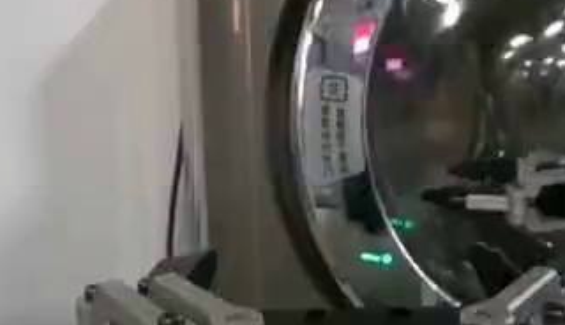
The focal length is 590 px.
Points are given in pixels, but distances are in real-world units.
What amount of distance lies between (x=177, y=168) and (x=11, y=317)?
37.8 centimetres

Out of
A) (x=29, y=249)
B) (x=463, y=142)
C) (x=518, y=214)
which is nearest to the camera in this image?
(x=518, y=214)

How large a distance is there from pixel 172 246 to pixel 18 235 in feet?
0.874

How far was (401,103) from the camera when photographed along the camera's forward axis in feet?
1.930

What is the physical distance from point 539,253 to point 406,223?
144 mm

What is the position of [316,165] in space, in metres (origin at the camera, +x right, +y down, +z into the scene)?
(0.033, 0.002, 0.542)

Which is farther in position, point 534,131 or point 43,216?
point 43,216

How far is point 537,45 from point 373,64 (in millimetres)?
213

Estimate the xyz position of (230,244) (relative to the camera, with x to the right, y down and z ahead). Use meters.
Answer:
(-0.046, 0.074, 0.546)

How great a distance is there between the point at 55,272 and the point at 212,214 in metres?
0.650

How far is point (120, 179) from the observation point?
43.96 inches

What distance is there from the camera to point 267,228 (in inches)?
21.38

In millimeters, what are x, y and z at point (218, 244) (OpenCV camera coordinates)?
(-58, 74, 548)

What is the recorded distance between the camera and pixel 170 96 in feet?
3.749

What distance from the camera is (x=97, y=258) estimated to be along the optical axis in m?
1.108

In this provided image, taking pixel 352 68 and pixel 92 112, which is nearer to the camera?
pixel 352 68

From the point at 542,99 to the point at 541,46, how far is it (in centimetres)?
5.9

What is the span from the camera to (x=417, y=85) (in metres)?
0.594

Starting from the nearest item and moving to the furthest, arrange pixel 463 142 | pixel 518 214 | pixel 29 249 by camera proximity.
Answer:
1. pixel 518 214
2. pixel 463 142
3. pixel 29 249

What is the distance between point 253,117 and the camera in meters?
0.537

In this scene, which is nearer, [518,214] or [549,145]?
[518,214]

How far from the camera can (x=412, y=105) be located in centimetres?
59.4

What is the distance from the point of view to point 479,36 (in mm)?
614
